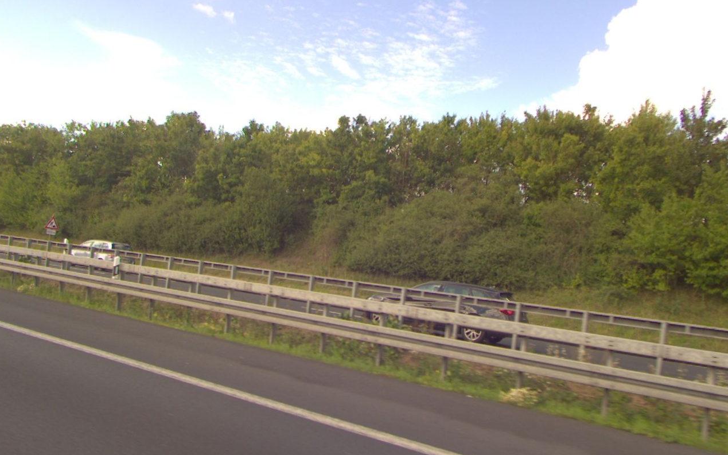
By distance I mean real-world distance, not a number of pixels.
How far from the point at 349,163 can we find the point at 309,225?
5536 millimetres

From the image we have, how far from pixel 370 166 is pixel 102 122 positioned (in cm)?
3886

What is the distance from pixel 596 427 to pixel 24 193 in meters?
61.7

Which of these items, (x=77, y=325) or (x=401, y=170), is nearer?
(x=77, y=325)

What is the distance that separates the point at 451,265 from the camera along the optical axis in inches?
1251

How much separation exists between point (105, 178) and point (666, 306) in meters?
48.7

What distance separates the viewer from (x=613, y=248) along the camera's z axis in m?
29.3

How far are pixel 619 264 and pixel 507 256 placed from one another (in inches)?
223

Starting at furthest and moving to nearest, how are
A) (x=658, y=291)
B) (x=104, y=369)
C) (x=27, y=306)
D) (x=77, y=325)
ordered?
(x=658, y=291) > (x=27, y=306) > (x=77, y=325) > (x=104, y=369)

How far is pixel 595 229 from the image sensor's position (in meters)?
30.5

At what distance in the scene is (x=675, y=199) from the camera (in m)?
27.0

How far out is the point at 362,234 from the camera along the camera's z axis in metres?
36.8

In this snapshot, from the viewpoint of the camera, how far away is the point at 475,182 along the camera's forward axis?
36.4m

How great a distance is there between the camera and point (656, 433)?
7301 millimetres

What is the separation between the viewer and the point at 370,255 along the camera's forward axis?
34.7 metres

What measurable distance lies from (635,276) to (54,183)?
5283cm

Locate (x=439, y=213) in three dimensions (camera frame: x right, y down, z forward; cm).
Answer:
(464, -79, 3499)

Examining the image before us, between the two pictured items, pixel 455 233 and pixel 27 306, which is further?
pixel 455 233

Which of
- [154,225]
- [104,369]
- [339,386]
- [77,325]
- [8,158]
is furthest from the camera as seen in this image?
[8,158]

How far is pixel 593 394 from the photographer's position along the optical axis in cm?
1005

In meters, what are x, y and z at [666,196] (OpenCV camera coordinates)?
(15.56, -1.51, 29.39)

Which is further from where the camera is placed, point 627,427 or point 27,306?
point 27,306

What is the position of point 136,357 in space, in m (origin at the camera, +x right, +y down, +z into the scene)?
(-3.32, 1.82, 8.15)
